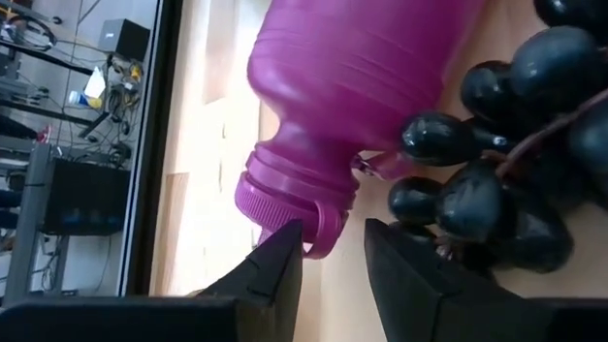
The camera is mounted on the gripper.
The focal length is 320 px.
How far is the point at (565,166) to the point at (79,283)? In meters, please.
3.41 m.

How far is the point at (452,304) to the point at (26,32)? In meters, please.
4.07 m.

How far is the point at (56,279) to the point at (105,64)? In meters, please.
1.95 m.

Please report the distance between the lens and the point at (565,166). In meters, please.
0.08 m.

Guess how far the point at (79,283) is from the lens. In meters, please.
2.67 m.

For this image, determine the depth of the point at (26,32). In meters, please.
2.91 m.

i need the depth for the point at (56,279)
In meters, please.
2.50 m.

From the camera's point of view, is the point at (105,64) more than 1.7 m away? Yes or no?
Yes.

